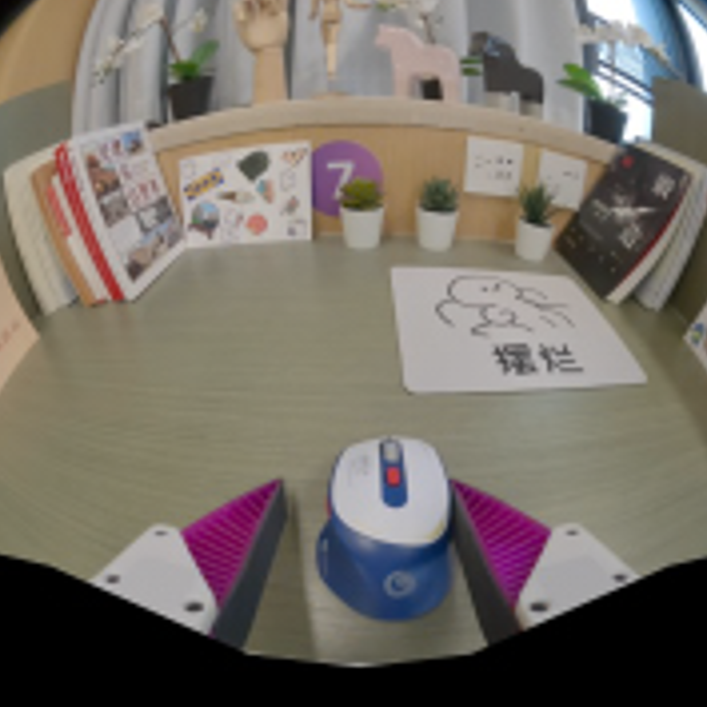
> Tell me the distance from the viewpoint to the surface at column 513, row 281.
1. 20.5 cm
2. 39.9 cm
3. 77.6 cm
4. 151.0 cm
2
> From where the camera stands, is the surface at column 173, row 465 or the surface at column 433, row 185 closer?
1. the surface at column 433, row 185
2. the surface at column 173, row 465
2
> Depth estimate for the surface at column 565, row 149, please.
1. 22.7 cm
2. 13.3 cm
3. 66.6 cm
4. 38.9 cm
4
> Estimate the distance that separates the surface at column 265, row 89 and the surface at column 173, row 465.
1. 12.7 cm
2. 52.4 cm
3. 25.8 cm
2
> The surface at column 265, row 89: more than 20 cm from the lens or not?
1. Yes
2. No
1
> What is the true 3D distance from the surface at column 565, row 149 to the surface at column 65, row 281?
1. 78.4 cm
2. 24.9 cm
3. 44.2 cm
1
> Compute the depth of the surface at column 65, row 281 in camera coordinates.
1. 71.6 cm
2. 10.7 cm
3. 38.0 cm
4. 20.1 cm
3
